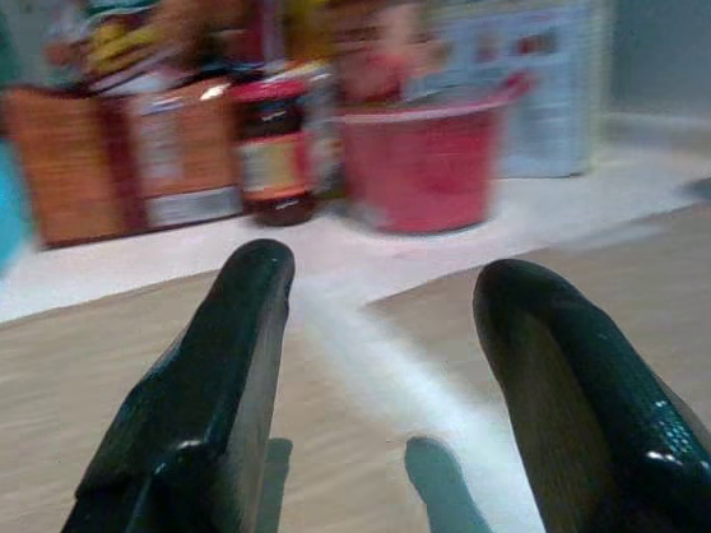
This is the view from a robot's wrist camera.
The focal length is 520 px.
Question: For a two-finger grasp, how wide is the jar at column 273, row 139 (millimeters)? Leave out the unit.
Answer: 52

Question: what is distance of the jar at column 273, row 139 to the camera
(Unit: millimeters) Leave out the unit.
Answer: 385

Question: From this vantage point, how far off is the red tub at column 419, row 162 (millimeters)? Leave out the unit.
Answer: 329

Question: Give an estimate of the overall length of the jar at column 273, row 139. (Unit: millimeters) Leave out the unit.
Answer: 108

